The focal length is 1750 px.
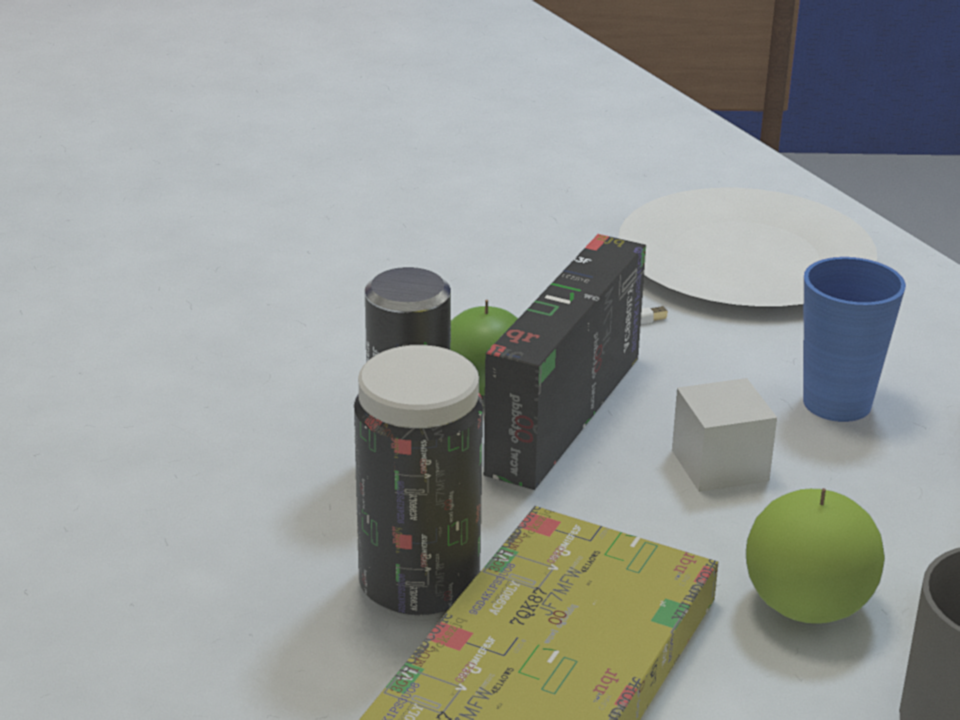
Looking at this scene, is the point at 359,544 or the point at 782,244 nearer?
the point at 359,544

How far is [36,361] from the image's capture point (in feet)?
4.09

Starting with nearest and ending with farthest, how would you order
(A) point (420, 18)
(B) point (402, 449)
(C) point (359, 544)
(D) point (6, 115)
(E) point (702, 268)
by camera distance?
(B) point (402, 449)
(C) point (359, 544)
(E) point (702, 268)
(D) point (6, 115)
(A) point (420, 18)

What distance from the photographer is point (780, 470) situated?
3.750 ft

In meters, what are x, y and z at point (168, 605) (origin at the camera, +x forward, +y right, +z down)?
(1.017, -0.181, 0.142)

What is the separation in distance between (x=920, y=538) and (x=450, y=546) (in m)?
0.30

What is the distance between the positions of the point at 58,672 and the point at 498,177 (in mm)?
690

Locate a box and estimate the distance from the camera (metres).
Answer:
(562, 360), 1.108 metres

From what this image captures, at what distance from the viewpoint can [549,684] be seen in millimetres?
919

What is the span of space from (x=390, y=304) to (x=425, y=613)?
18.7 centimetres

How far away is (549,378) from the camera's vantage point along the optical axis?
43.04 inches

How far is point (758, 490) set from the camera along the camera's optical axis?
3.686 ft

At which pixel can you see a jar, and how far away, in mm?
[418,478], 955 mm

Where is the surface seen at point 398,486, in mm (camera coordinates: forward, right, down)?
(960, -45, 69)

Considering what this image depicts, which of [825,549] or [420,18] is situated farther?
[420,18]

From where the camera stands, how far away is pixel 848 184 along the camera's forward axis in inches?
144.28

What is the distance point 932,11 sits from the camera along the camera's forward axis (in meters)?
3.63

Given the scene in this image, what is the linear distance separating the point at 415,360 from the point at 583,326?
0.613 ft

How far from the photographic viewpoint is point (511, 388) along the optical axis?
1.09 metres
